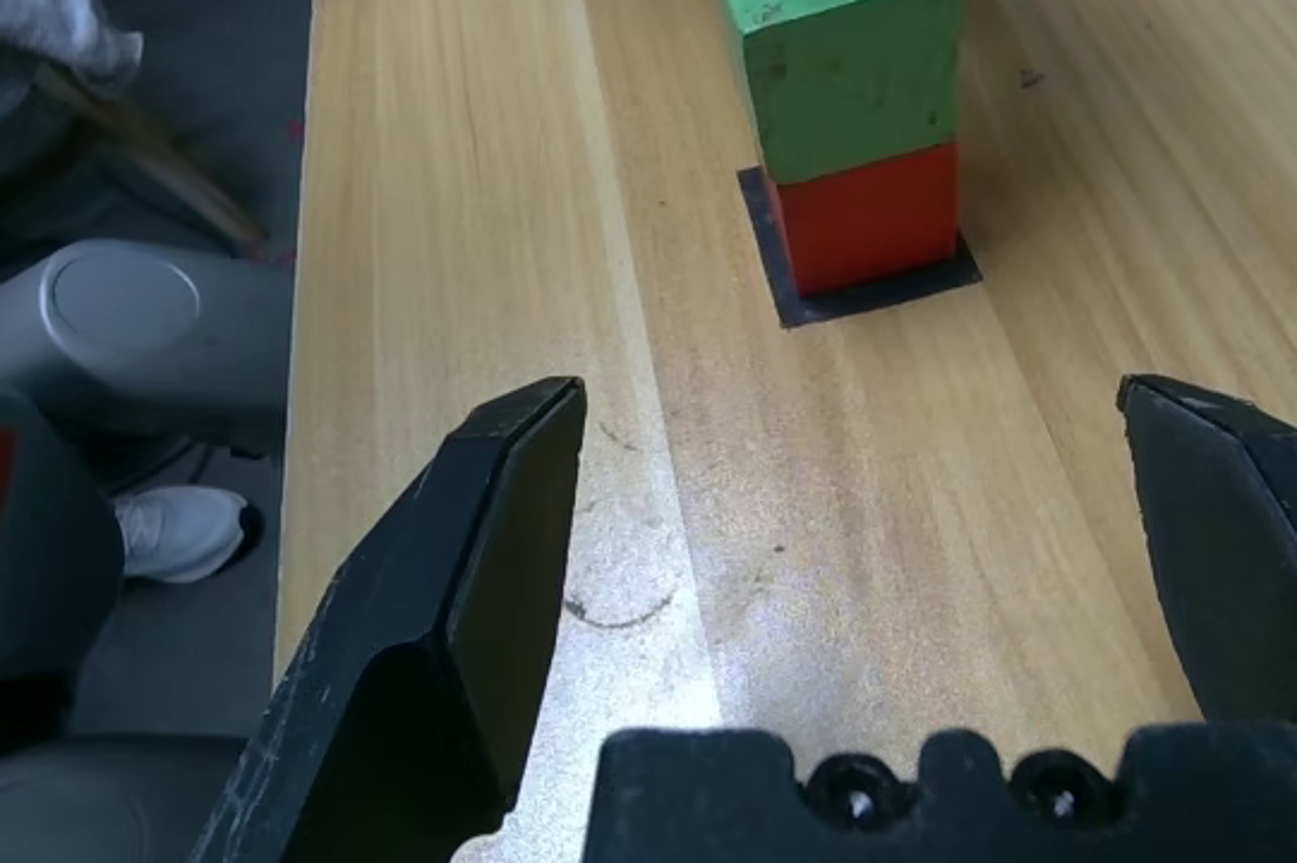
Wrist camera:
If one sentence says the red block at x=876, y=219 is not left of centre and another says the red block at x=876, y=219 is not right of centre, which sentence is correct, the second or the first?
A: the first
B: the second

A

In a list sorted by decreasing x-coordinate, would an object exactly at the image centre come before or after the red block at x=876, y=219?
A: after
B: before

A

